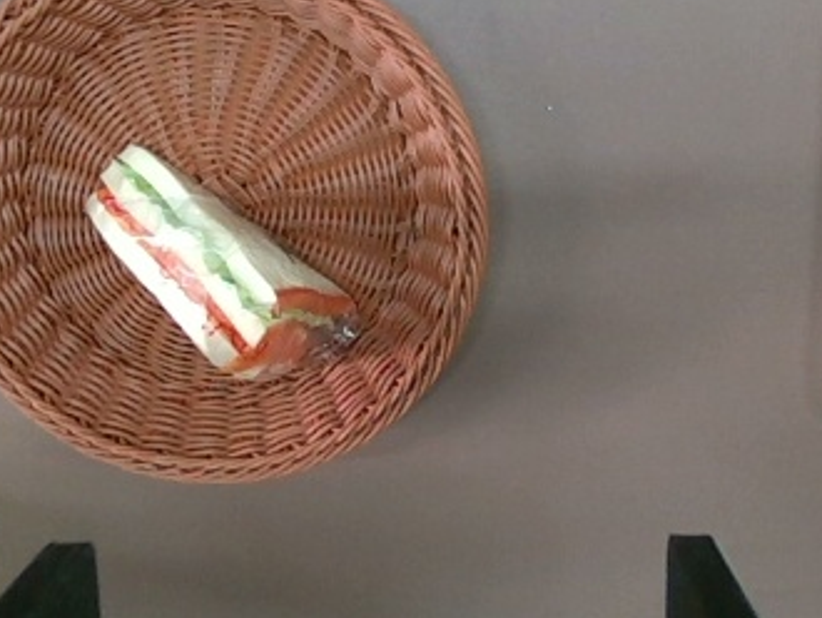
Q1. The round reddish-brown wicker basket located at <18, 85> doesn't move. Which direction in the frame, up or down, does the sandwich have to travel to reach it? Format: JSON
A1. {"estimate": "up"}

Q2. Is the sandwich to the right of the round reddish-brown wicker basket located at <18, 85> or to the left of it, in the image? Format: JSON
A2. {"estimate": "right"}

